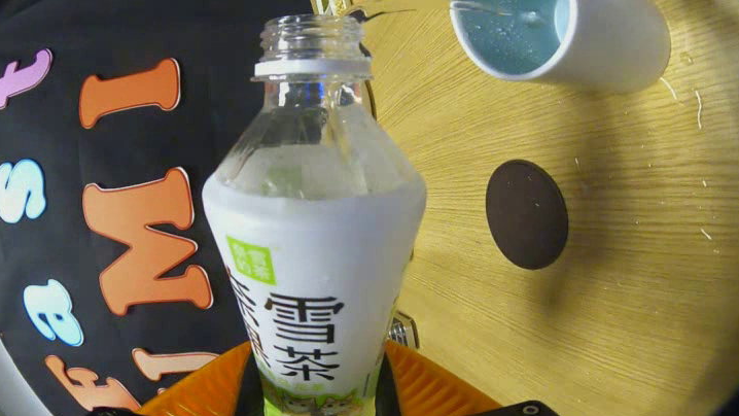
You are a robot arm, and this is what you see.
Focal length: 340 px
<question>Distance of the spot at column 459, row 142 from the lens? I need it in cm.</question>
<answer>34.8 centimeters</answer>
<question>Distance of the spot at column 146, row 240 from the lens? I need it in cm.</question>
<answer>65.8 centimeters</answer>
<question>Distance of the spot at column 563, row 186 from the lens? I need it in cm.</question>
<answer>22.8 centimeters</answer>
